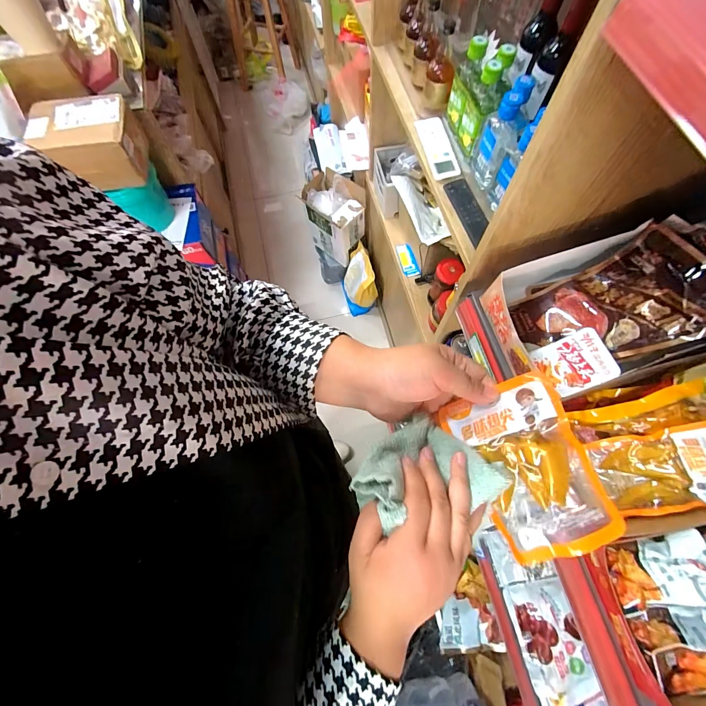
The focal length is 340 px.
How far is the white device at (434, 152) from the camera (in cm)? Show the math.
Opposite edges: (426, 118), (449, 178)
Actual span ≈ 11.3 cm
Apparent span = √((449 − 426)² + (178 − 118)²) = 64 px
Depth = focal length × actual span / apparent span = 340 × 11.3 / 64 = 60.0 cm
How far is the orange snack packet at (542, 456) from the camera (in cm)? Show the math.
Opposite edges: (498, 385), (588, 554)
Actual span ≈ 16.6 cm
Apparent span = √((588 − 498)² + (554 − 385)²) = 191 px
Depth = focal length × actual span / apparent span = 340 × 16.6 / 191 = 29.5 cm
